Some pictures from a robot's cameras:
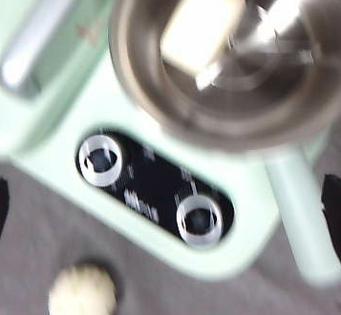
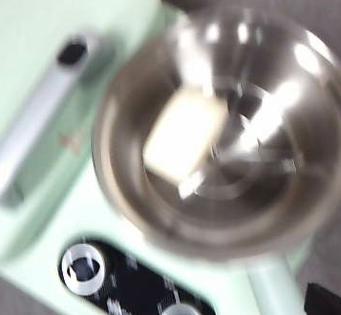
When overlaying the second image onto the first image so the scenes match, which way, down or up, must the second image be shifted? up
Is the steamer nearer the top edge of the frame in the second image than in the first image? no
